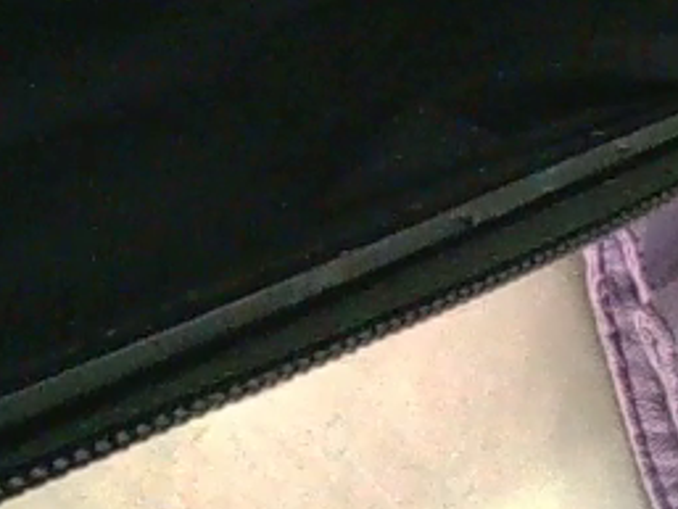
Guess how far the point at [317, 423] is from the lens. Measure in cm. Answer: 21.4
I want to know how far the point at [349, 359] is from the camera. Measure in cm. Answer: 21.9
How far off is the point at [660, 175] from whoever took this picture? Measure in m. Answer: 0.133
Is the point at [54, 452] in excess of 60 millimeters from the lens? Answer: yep
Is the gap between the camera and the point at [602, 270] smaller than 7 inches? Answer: nope
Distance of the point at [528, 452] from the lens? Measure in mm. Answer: 235
